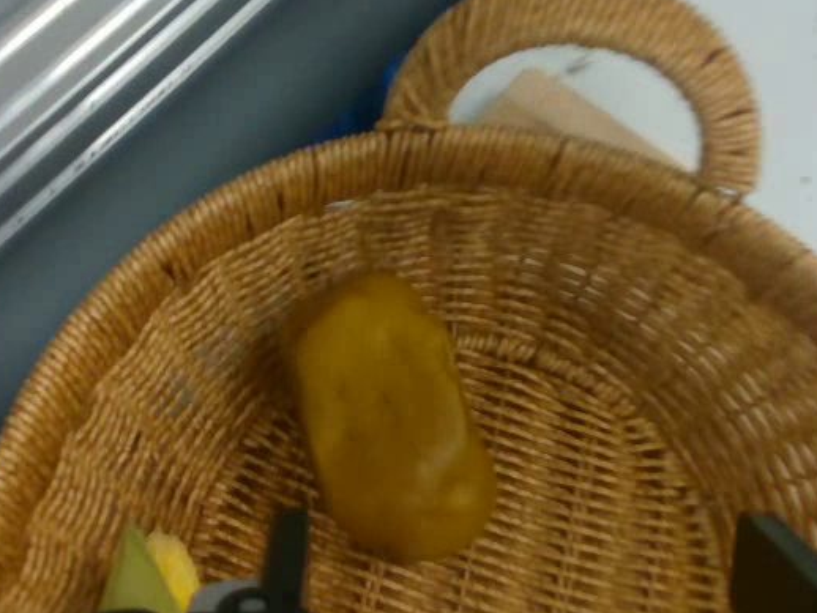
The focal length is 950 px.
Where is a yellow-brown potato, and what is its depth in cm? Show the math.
Position in the image: (401, 460)
Opposite edges: (341, 286), (434, 557)
Span in pixels = sqrt((434 - 341)**2 + (557 - 286)**2) = 287 px
True span ~ 8.4 cm
Depth = focal length * true span / span in pixels = 950 * 8.4 / 287 = 27.8 cm
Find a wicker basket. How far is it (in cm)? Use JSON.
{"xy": [661, 350], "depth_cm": 30.0}
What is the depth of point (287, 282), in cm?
29.3
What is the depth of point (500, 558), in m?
0.30
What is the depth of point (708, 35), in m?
0.25
